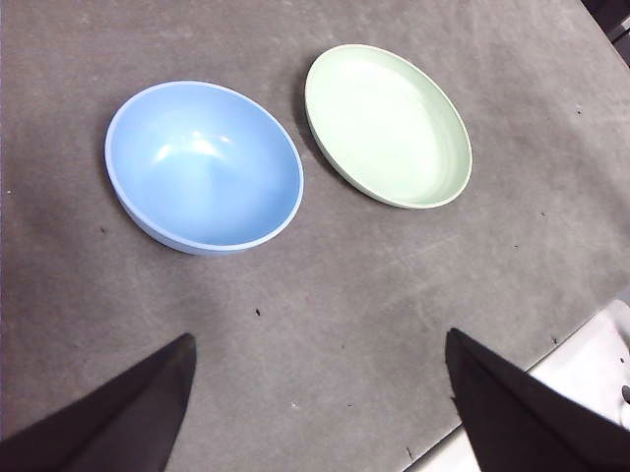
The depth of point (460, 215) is 0.488 meters.
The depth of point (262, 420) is 0.309 meters.
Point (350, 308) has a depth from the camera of 0.378 meters.
